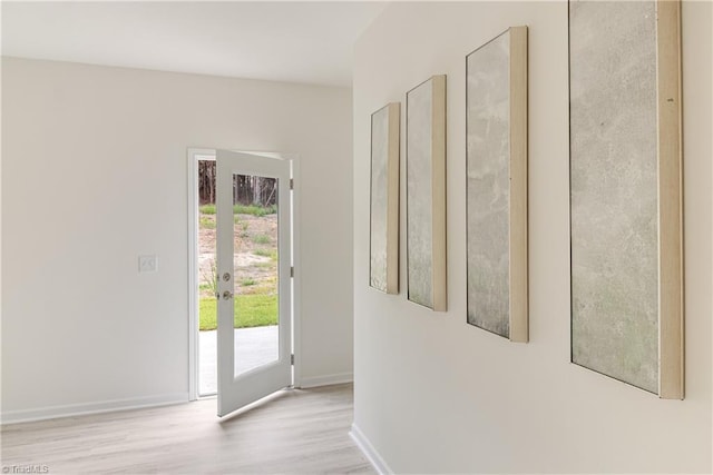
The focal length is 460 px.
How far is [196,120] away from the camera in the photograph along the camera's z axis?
3.78m

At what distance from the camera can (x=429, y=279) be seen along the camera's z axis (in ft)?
6.44

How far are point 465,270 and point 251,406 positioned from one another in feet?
8.33

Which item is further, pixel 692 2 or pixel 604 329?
pixel 604 329

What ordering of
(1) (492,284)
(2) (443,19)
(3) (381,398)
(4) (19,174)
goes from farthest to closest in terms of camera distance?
(4) (19,174) > (3) (381,398) > (2) (443,19) > (1) (492,284)

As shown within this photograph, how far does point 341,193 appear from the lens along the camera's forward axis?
4184 millimetres

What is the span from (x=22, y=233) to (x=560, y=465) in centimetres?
371

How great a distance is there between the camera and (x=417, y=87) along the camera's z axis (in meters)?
2.10

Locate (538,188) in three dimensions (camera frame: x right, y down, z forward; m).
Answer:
(0.54, -0.15, 1.38)

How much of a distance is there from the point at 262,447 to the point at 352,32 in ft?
8.73

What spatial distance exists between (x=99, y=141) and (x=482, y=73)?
10.1ft

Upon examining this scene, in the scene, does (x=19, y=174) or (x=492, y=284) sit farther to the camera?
(x=19, y=174)

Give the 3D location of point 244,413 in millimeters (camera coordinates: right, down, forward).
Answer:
(-843, 1326, 3502)

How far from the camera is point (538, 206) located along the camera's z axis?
54.4 inches

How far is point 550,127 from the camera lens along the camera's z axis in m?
1.33

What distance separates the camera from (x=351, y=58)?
11.1 ft

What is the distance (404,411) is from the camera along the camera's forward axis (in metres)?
2.31

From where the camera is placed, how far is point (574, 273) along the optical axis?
1217 mm

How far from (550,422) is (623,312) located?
18.1 inches

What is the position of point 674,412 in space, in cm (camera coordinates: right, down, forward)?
(67, 37, 97)

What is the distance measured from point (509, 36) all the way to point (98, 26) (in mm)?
2522

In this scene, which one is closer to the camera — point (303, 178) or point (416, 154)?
point (416, 154)

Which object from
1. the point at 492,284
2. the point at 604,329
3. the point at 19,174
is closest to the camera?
the point at 604,329
